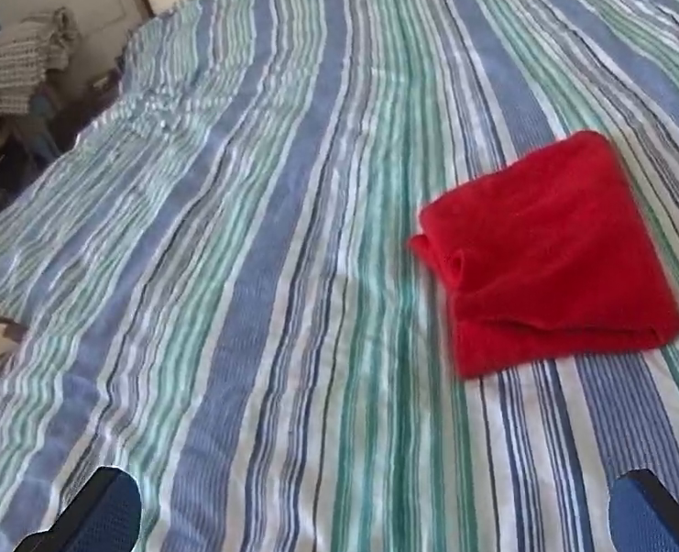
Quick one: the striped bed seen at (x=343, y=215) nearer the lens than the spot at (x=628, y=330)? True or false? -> false
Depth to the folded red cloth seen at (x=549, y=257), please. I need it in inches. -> about 16.8 in
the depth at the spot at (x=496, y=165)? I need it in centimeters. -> about 60.6 cm
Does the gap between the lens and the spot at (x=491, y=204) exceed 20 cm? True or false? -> true
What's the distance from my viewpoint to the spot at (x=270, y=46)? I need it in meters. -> about 1.384 m
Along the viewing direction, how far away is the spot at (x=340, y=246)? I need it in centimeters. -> about 59.3 cm
